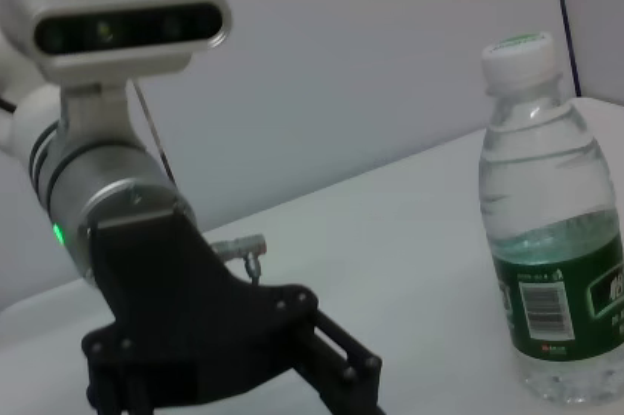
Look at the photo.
Judging from the image, how far is the bottle at column 546, row 190 from the green label at column 569, row 311 in inches? Reply in plain English.
Answer: Estimated: 2.3 in.
The bottle: how long in inches? Reply in plain English.
Answer: 7.1 in or so.
